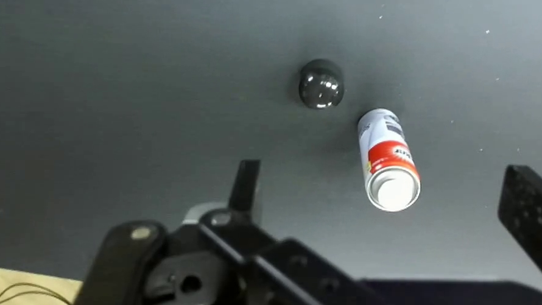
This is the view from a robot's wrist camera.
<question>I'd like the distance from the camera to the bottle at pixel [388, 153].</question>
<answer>Estimated at 44.0 cm.</answer>
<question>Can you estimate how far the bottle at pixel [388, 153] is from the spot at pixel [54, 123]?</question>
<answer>Best guess: 43.2 cm.</answer>
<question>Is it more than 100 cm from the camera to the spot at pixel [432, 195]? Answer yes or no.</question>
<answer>No</answer>
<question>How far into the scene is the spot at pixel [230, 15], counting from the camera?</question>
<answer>Close to 50.7 cm.</answer>
